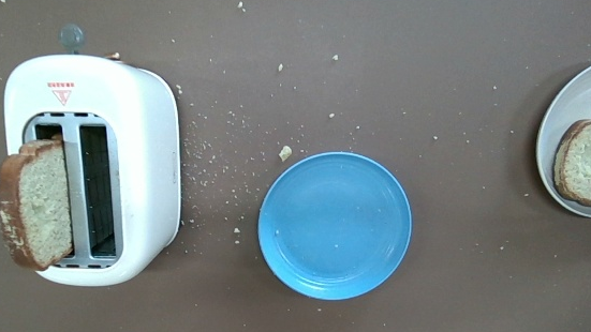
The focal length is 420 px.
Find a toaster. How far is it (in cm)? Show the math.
Position in the image: (113, 111)
Opposite edges: (90, 56), (95, 285)
Apparent span = √((95 - 90)² + (285 - 56)²) = 229 px
Real span ≈ 21.6 cm
Distance = focal length × real span / apparent span = 420 × 21.6 / 229 = 39.6 cm
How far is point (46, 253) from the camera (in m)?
0.361
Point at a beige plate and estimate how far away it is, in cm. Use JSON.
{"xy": [577, 101], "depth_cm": 50.2}
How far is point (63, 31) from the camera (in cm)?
37.2
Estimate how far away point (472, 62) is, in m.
0.505
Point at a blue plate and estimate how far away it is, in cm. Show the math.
Position in the image: (335, 213)
Opposite edges: (259, 225), (411, 225)
Apparent span = 411 - 259 = 152 px
Real span ≈ 19.7 cm
Distance = focal length × real span / apparent span = 420 × 19.7 / 152 = 54.4 cm
